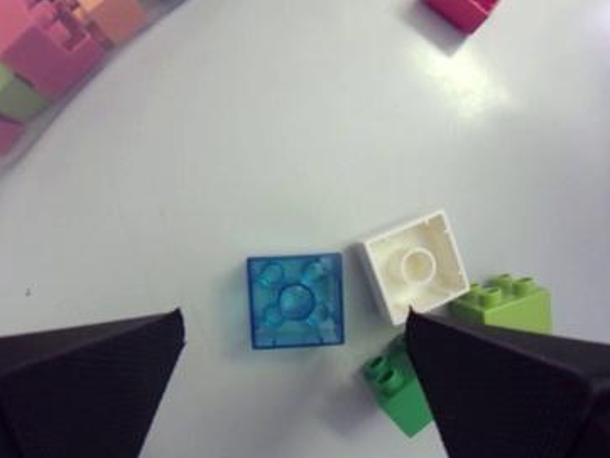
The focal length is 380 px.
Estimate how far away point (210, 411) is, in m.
0.145
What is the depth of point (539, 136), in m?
0.153
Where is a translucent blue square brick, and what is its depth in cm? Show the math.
Location: (296, 283)
Edge pixels: (250, 303), (341, 299)
Apparent size = √((341 - 250)² + (303 - 299)²) = 91 px
True size ≈ 3.0 cm
Distance from the camera = focal length × true size / apparent size = 380 × 3.0 / 91 = 12.5 cm
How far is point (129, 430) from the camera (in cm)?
7.2
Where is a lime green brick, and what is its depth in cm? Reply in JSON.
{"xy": [506, 303], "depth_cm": 12.0}
